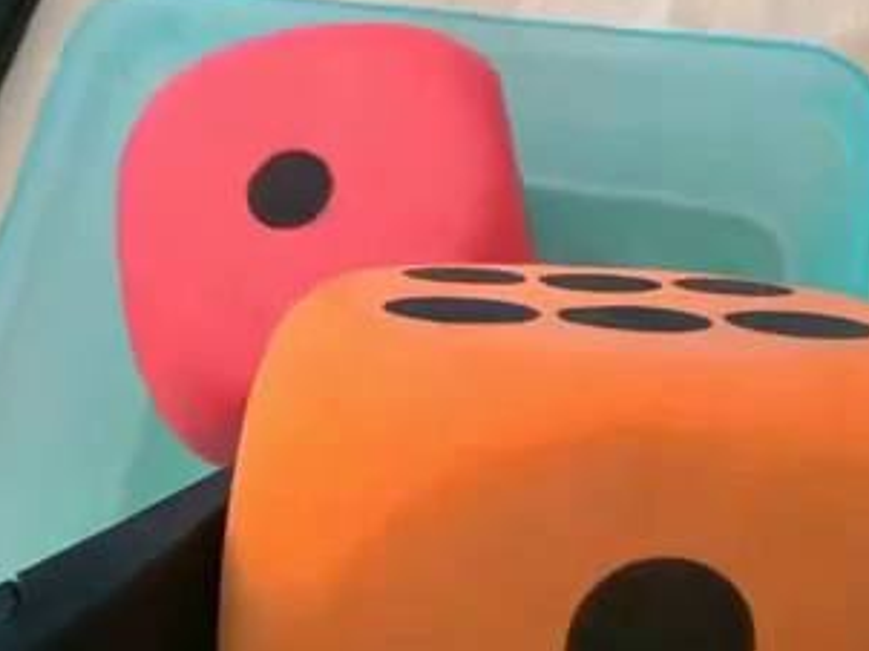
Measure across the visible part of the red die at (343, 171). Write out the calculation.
Physical size ≈ 8.2 cm
Edges: (127, 319), (491, 72)
Size in the image = √((491 - 127)² + (319 - 72)²) = 440 px
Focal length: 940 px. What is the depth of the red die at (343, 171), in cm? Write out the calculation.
Depth = focal length × physical size / size in the image = 940 × 8.2 / 440 = 17.5 cm
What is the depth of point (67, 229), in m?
0.267
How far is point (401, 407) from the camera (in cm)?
7.7
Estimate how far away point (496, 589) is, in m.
0.073
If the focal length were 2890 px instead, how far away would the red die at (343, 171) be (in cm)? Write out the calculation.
Depth = focal length × physical size / size in the image = 2890 × 8.2 / 440 = 53.9 cm
